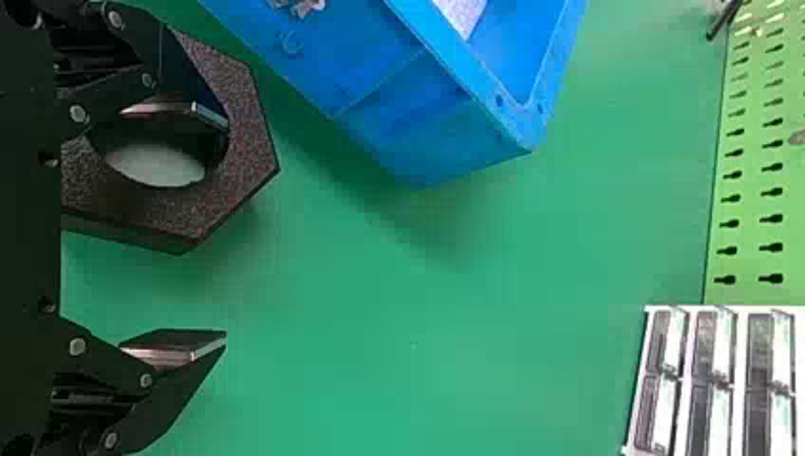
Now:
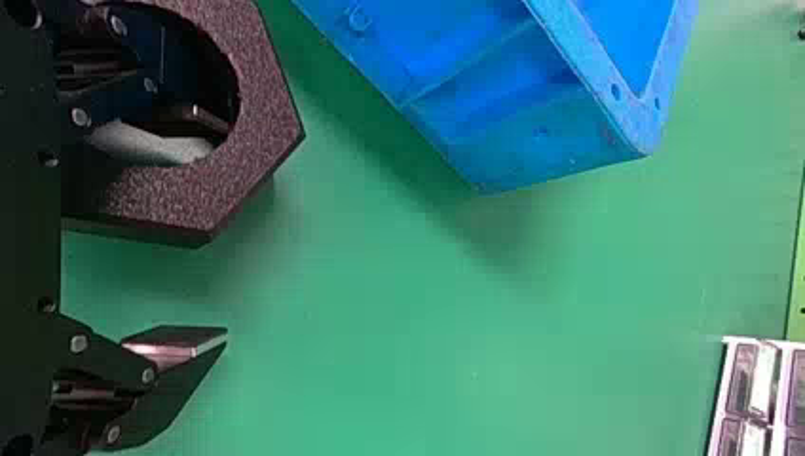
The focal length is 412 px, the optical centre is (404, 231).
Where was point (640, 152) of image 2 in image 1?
[525, 149]
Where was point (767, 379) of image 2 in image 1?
[678, 339]
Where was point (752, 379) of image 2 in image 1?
[666, 340]
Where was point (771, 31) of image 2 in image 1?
[681, 31]
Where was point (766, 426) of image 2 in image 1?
[676, 379]
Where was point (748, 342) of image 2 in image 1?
[664, 309]
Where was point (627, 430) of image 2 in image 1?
[558, 391]
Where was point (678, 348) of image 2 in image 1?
[603, 318]
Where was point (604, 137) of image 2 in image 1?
[497, 138]
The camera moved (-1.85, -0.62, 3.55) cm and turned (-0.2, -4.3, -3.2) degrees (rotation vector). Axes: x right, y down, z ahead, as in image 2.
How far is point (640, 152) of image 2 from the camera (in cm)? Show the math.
Match in image 1: (525, 149)
Lens distortion: small
Corrected for the turn = (525, 149) rotated by (0.2, 4.3, 3.2) degrees = (564, 153)
Disparity in x = 564 − 640 = -76 px
Pixels from centre = 564 − 404 = 160 px
Depth = (focal length × move right − pixels from centre × move ahead) / disparity = (412 × (-1.85) − 160 × 3.55) / (-76) = (-762.2 − 568) / (-76) = -1330.2 / (-76) = 17.5 cm
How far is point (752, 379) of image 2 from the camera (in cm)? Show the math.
Match in image 1: (666, 340)
Lens distortion: small
Corrected for the turn = (666, 340) rotated by (0.2, 4.3, 3.2) degrees = (704, 360)
Disparity in x = 704 − 752 = -48 px
Pixels from centre = 704 − 404 = 300 px
Depth = (focal length × move right − pixels from centre × move ahead) / disparity = (412 × (-1.85) − 300 × 3.55) / (-48) = (-762.2 − 1065) / (-48) = -1827.2 / (-48) = 38.1 cm
